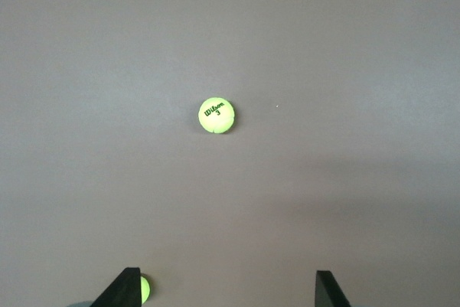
What's the straight-line gap from fingertip to the yellow tennis ball at pixel (x=216, y=113)? No need to be exact.
428 millimetres
